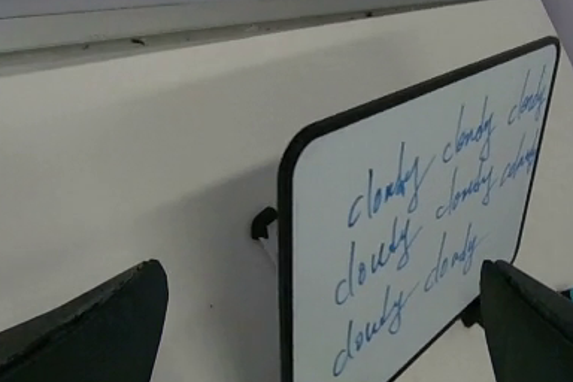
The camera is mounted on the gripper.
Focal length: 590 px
- Determine if the end effector, advanced 25 centimeters along its pointing direction, would still be short of the whiteboard located at x=405, y=187. Return JSON.
- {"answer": false}
- Is the whiteboard located at x=405, y=187 leftward or rightward of the gripper? Return JSON.
- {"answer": "right"}
